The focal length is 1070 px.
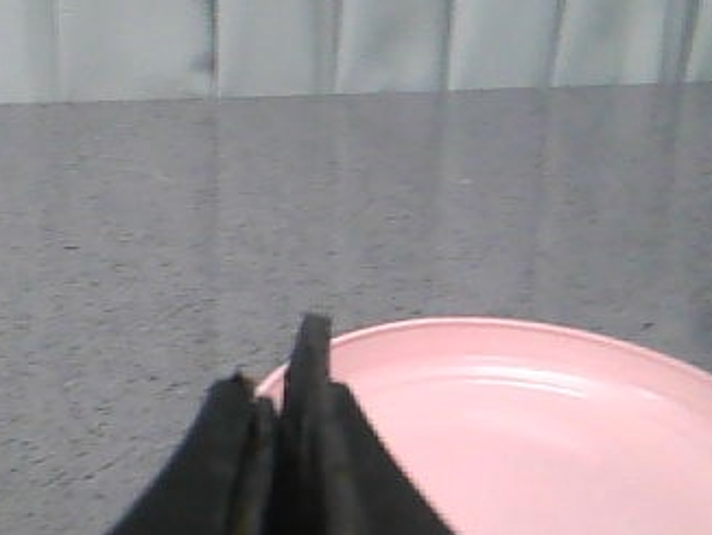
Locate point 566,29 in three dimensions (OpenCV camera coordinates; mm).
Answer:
(171, -194, 878)

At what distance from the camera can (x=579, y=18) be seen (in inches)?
34.57

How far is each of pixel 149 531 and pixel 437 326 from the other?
1.152 feet

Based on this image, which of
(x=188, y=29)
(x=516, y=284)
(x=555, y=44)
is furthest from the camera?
(x=555, y=44)

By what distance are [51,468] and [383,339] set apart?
13.4cm

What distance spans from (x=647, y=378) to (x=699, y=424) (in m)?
0.026

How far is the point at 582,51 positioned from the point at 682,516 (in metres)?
0.593

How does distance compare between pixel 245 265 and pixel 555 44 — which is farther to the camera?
pixel 555 44

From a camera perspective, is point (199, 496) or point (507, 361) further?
point (507, 361)

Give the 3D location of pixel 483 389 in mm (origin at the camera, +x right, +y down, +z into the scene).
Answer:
(49, 47, 423)

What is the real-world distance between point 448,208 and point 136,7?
291 mm

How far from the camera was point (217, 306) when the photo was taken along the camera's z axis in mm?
494

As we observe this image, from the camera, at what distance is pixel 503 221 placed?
61.0 cm

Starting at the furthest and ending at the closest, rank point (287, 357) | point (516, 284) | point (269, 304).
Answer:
point (516, 284), point (269, 304), point (287, 357)

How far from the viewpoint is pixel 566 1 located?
0.869m

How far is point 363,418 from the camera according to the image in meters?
0.111

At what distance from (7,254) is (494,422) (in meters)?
0.264

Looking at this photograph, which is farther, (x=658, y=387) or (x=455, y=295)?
(x=455, y=295)

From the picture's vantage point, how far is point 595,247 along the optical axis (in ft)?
1.918

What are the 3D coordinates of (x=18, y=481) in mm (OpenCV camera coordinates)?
(-116, 73, 367)

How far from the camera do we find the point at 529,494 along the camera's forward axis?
373 millimetres

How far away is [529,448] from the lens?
0.396m

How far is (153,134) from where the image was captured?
0.714m
